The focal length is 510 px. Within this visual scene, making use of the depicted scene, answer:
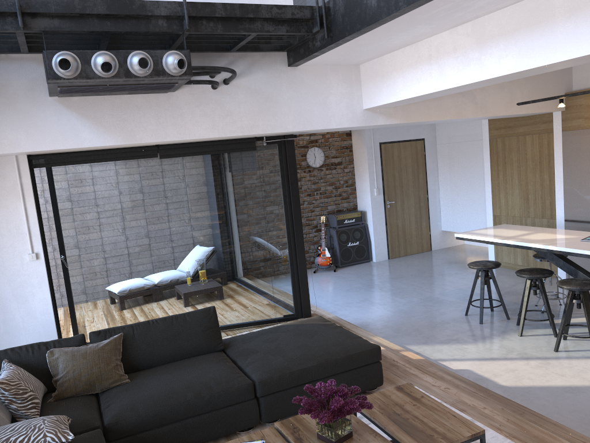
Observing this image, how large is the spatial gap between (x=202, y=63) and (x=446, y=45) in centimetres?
209

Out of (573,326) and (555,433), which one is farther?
(573,326)

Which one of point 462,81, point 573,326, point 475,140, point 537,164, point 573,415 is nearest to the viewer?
point 573,415

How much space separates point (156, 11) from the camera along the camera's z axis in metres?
3.66

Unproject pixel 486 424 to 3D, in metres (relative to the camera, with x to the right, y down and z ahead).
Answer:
(1.22, 1.24, 3.24)

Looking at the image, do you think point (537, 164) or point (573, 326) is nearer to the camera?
point (573, 326)

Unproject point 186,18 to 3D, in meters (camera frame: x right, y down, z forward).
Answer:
(-0.79, -1.52, 3.70)

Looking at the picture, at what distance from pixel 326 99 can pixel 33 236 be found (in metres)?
3.00

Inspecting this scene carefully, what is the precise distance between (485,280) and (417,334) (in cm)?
101

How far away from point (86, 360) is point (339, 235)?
19.9 ft

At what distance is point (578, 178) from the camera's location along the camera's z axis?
21.3 ft

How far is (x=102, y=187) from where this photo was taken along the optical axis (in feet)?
17.5

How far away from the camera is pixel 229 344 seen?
416 centimetres

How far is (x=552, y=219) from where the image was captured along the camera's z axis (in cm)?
694

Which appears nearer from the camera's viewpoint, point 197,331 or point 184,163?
point 197,331

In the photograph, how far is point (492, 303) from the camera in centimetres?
594

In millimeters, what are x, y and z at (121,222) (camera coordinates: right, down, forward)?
(-1841, -74, 5414)

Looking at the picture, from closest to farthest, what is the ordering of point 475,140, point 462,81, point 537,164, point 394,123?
point 462,81 → point 394,123 → point 537,164 → point 475,140

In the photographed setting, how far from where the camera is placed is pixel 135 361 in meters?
3.73

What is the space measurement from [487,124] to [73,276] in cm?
611

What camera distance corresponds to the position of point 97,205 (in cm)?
536

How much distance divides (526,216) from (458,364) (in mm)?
3547

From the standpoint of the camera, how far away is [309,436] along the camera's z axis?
2650 millimetres
